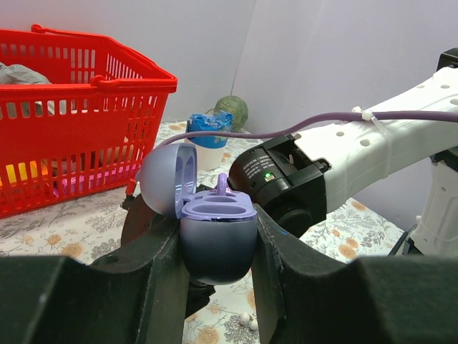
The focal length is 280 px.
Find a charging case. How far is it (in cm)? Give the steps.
Location: (218, 218)
Endpoints: (164, 146), (244, 275)
Span in pixels = sqrt((244 - 164)**2 + (275 - 146)**2) = 152 px
Physical span ~ 5.2 cm
Depth = focal length * physical span / span in pixels = 280 * 5.2 / 152 = 9.6 cm
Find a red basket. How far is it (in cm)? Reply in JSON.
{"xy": [79, 134], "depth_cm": 44.9}
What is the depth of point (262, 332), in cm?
9.4
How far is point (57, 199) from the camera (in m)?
0.502
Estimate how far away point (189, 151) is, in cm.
11.9
